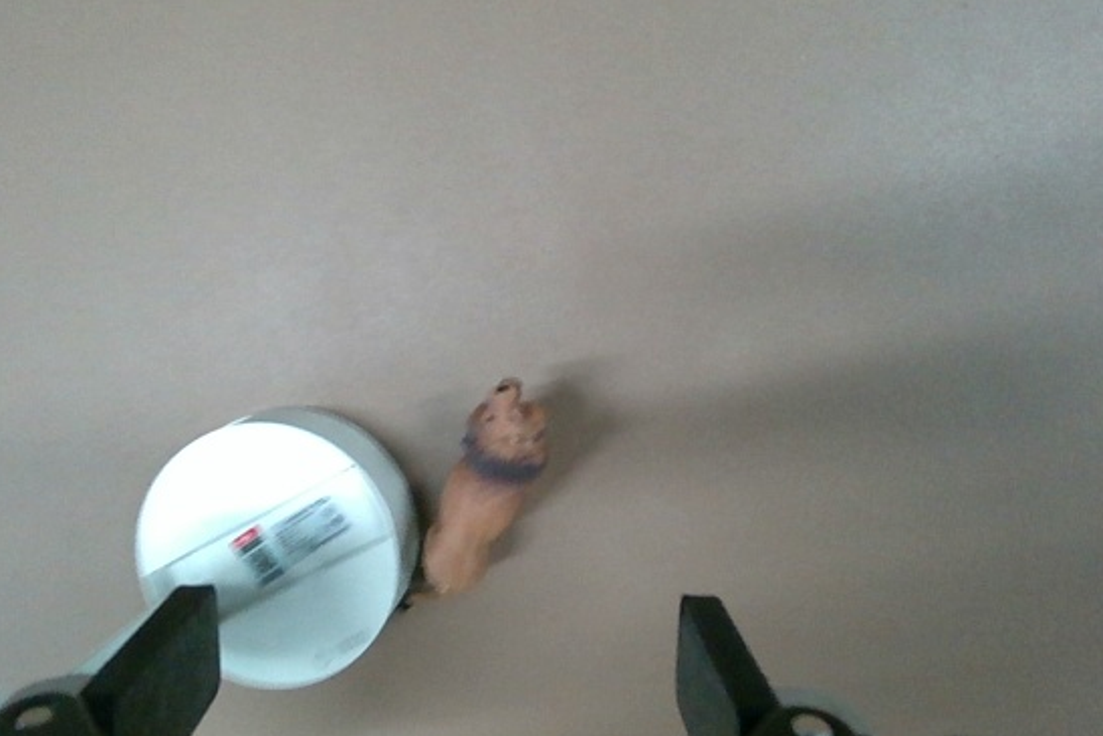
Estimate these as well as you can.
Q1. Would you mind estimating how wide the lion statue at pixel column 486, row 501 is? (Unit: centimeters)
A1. 3.1 cm

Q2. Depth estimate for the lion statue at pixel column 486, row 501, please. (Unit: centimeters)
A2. 29.1 cm

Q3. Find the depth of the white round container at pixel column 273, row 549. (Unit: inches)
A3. 13.3 in

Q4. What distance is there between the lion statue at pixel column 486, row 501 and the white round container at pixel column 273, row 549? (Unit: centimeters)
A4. 10.9 cm

